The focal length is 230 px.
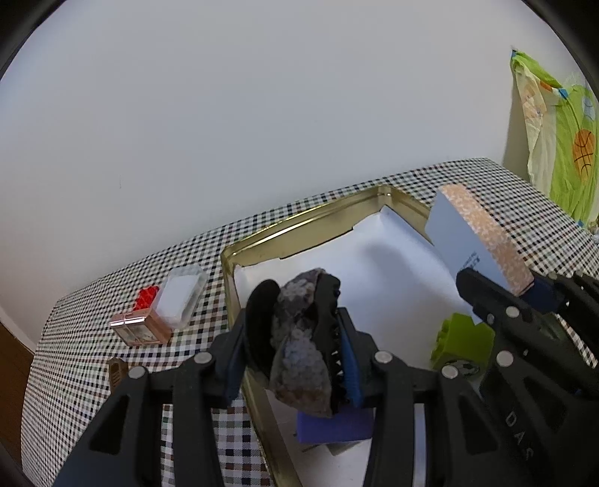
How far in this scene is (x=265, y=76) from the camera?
239 millimetres

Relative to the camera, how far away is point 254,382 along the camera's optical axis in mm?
121

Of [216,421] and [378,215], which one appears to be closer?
[216,421]

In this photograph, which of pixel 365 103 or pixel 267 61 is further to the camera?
pixel 365 103

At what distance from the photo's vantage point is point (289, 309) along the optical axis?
0.10 meters

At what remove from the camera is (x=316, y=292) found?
10.4cm

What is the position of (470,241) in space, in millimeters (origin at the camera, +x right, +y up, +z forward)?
(89, 5, 90)

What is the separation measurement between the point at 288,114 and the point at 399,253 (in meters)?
0.23

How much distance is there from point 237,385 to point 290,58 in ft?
1.12

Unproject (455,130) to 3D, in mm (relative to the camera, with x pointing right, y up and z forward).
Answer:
(310, 231, 307)

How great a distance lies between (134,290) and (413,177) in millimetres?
491

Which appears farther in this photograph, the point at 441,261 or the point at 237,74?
the point at 237,74

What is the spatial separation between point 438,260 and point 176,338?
0.913ft

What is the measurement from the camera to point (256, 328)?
0.10m

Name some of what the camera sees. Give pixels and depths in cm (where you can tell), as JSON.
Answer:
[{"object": "clear case", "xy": [180, 295]}, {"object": "copper-edged box", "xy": [140, 330], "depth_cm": 19.1}, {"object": "gold tin tray", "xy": [300, 224], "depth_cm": 23.4}, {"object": "red brick", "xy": [145, 298], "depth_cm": 24.3}, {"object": "green block", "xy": [464, 341], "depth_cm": 10.3}, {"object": "purple block", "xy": [333, 423], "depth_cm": 8.4}]

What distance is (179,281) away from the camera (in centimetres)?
25.1

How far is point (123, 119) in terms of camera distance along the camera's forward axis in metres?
0.23

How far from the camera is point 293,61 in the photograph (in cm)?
22.8
